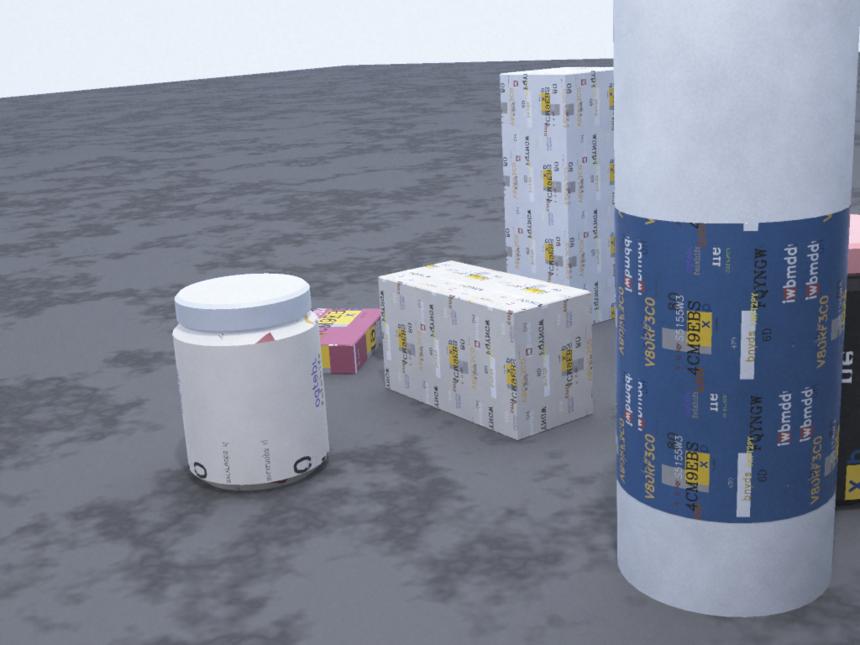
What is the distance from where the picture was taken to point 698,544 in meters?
0.41

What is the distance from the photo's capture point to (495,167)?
5.641 ft

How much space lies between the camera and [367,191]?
154.1 cm

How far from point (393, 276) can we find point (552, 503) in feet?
0.69

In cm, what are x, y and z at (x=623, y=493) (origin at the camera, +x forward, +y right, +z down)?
(44.2, 8.0, 7.0)

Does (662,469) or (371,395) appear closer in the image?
(662,469)

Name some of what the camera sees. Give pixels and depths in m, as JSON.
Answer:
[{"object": "box", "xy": [561, 179], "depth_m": 0.778}]

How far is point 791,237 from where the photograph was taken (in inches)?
14.89

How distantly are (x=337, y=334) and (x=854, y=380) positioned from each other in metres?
0.37

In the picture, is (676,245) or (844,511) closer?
(676,245)

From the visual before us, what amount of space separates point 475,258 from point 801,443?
0.69 metres

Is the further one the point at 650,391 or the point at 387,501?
the point at 387,501

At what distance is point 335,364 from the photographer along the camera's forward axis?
735 mm

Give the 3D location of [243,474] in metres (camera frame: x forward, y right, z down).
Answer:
(0.549, -0.095, 0.077)

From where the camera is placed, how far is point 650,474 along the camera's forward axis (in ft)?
1.38

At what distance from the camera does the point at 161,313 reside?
0.93 metres

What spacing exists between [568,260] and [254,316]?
32.3cm

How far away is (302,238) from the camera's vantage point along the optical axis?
1.23 meters
